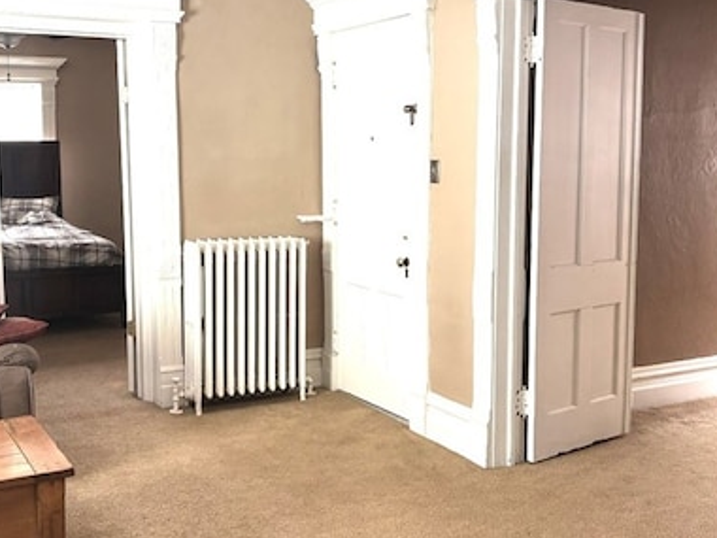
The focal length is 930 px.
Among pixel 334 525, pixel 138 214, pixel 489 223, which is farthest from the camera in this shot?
pixel 138 214

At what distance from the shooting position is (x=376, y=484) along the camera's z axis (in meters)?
3.86

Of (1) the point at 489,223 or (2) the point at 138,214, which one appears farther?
(2) the point at 138,214

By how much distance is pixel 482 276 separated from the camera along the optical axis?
13.5 ft

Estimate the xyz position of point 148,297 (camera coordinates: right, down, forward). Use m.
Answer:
(-1.13, 0.15, 4.95)

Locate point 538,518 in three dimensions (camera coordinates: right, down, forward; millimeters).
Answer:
(674, 934, 3529)

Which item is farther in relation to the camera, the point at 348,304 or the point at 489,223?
the point at 348,304

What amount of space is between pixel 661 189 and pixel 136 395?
307 centimetres

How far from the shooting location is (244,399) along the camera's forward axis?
203 inches

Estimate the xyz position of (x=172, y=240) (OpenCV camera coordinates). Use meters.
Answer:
(-0.99, -0.15, 4.94)

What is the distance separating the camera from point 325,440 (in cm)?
444

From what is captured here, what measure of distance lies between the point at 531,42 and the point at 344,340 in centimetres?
205

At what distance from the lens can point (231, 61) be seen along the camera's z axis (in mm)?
5027

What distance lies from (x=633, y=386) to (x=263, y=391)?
1.97 m

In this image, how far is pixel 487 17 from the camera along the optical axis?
396 cm

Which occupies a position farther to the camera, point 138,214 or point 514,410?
point 138,214

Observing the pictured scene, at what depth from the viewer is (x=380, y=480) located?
154 inches

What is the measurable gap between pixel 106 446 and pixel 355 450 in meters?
1.16

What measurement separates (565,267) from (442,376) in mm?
787

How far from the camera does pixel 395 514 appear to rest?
3539mm

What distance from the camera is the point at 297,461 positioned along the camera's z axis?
13.6 ft

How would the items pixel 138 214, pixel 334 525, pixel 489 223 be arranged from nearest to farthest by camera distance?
pixel 334 525, pixel 489 223, pixel 138 214

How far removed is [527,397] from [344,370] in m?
1.40
